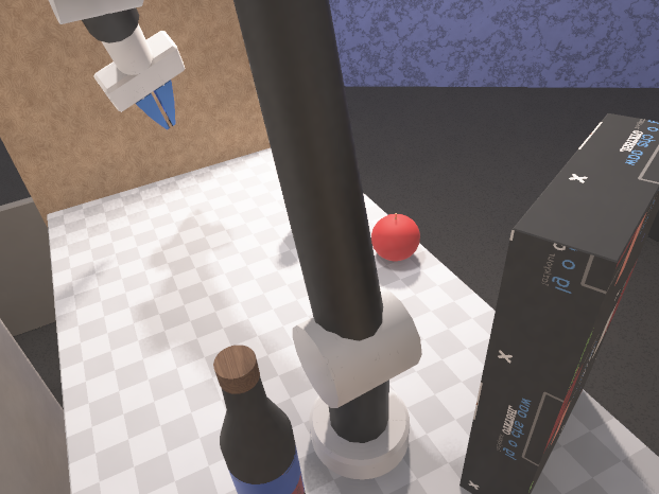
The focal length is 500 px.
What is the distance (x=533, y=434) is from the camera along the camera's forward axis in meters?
0.390

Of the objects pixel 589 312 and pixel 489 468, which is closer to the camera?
pixel 589 312

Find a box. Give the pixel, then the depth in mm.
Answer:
(562, 299), 310 mm

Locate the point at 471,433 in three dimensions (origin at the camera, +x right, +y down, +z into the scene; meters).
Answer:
(0.123, 0.162, 0.438)

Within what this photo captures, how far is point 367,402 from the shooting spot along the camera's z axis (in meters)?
0.462

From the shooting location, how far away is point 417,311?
69.0 cm

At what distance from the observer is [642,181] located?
33.5 cm

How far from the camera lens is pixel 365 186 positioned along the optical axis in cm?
230.8

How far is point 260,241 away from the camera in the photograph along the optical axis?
840mm

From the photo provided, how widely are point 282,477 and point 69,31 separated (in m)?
0.793

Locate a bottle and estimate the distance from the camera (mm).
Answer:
(259, 450), 372 mm

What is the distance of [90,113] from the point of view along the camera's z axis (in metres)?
0.901

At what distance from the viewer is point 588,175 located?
1.133ft

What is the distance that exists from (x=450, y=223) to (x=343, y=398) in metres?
1.704

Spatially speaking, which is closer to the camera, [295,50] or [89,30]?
[295,50]

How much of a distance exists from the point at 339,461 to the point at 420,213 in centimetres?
169.2

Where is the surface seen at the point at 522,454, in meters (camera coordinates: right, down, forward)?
(0.155, 0.168, 0.411)

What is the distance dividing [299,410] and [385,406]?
0.426ft

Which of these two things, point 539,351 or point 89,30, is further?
point 89,30
